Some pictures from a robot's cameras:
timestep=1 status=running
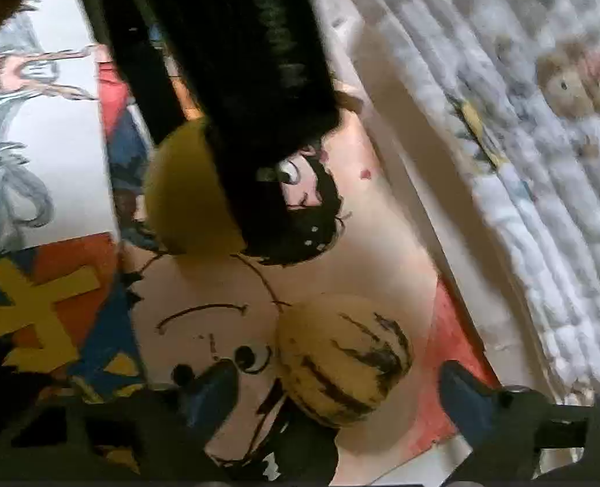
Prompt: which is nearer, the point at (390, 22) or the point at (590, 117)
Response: point at (590, 117)

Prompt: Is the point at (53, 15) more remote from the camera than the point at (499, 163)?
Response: Yes

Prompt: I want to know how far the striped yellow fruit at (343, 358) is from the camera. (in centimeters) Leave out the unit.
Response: 14.4

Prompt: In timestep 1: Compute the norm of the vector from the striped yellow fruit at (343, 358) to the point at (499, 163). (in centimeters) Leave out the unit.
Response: 9.6

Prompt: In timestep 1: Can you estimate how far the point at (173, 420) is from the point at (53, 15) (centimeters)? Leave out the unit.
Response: 24.4

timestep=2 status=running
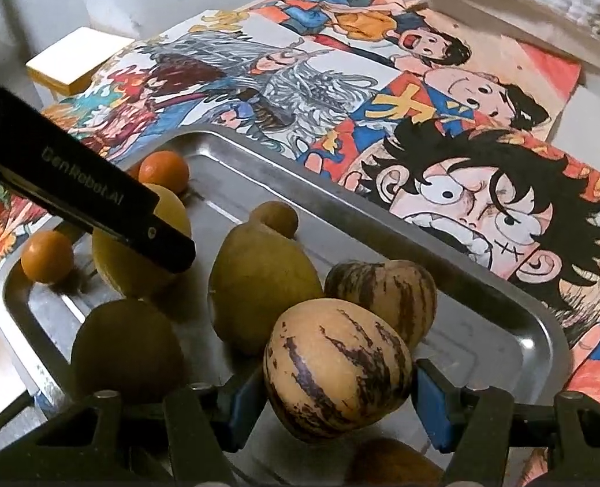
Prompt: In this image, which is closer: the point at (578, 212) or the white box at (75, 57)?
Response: point at (578, 212)

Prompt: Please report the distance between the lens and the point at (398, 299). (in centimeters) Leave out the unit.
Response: 17.8

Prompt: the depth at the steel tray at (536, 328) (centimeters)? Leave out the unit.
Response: 20.2

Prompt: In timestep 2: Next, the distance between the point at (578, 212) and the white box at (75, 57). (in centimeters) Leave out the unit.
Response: 115.4

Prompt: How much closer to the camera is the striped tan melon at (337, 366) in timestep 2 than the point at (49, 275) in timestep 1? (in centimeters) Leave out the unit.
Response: 3.2

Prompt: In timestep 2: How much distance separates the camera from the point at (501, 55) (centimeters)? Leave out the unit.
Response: 39.4

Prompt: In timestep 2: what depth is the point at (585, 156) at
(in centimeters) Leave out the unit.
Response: 30.2

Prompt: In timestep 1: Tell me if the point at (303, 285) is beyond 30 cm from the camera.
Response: No

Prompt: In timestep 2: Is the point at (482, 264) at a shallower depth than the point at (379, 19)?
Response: Yes

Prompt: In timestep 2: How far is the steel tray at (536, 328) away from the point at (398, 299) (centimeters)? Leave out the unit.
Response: 9.0

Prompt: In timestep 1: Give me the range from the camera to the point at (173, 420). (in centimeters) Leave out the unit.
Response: 7.8

